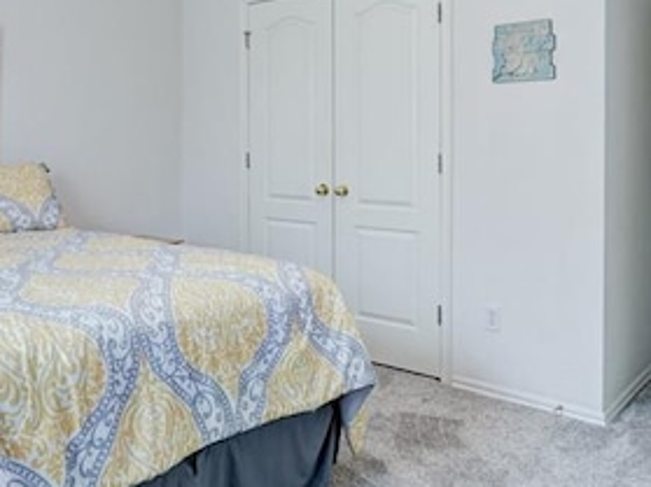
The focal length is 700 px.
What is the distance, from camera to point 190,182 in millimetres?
4472

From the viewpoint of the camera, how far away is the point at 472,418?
10.4 ft

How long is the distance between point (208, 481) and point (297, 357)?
17.2 inches

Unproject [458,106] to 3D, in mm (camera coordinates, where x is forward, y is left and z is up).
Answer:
(3424, -610, 662)

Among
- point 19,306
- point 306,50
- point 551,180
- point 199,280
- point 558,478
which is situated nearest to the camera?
point 19,306

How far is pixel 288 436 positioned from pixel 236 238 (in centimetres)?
218

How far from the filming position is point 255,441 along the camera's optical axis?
2.14 metres

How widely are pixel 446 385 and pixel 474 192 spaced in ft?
3.03

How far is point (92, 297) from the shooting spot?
179 cm

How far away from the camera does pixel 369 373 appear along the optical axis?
2.39 metres

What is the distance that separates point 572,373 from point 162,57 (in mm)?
2839

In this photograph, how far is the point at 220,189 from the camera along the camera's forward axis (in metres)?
4.34

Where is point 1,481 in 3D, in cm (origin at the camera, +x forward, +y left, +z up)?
(139, 65, -48)

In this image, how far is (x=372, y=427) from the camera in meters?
3.00

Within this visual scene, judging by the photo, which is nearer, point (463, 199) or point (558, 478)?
point (558, 478)

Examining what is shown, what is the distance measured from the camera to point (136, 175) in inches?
165

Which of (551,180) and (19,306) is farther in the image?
(551,180)

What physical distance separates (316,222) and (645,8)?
191 centimetres

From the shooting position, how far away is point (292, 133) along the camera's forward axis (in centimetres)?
398

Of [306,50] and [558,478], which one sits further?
[306,50]

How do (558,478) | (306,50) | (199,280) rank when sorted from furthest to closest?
(306,50)
(558,478)
(199,280)

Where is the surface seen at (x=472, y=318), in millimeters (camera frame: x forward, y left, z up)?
(3506, -653, -327)

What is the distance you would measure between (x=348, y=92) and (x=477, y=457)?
1879 millimetres
